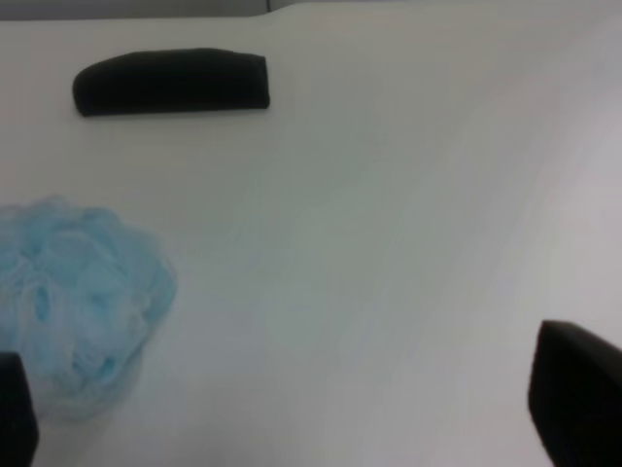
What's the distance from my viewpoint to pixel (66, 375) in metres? 0.314 m
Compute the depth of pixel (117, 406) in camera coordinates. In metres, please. 0.387 m
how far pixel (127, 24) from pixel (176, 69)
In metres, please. 0.142 m
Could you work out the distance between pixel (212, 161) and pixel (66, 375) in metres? 0.238 m
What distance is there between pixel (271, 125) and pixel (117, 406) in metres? 0.265 m
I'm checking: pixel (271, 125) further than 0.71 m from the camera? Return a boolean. false
